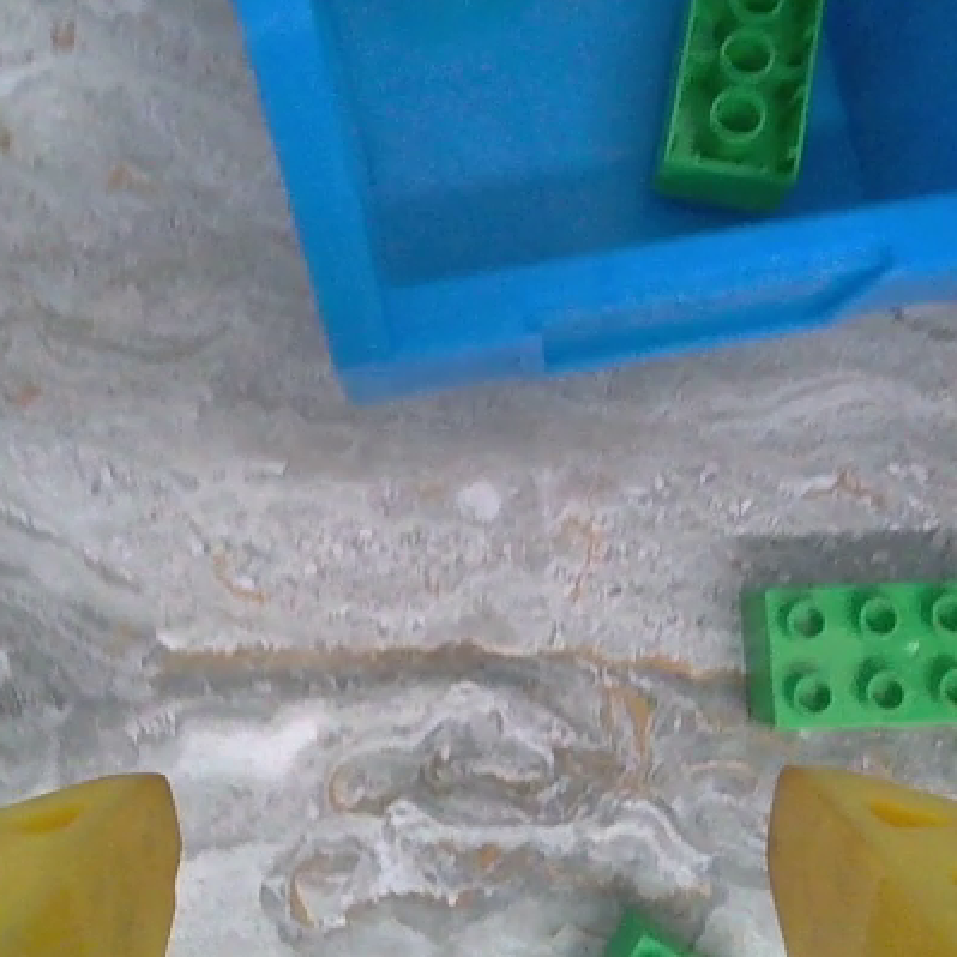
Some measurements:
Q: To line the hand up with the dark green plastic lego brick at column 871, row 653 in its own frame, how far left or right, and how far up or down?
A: Right: 9.0 centimeters; down: 5.6 centimeters.
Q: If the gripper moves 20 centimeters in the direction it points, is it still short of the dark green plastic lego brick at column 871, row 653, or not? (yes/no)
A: No.
